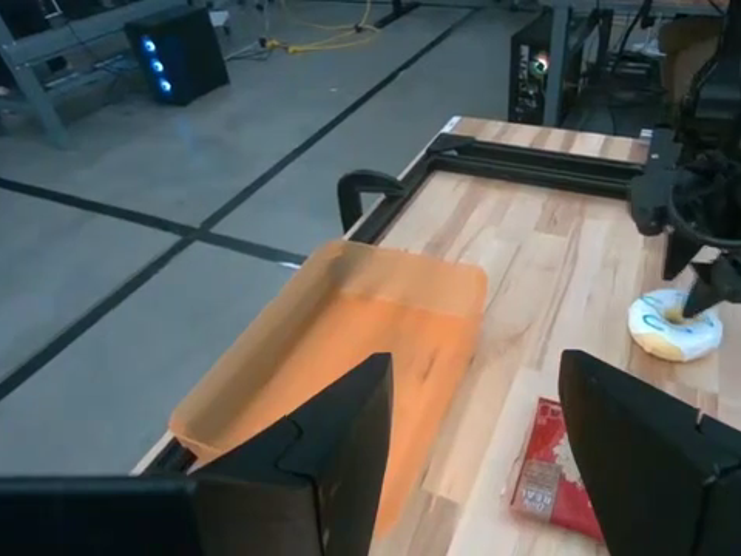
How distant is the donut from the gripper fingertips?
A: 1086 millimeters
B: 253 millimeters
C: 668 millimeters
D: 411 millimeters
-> D: 411 millimeters
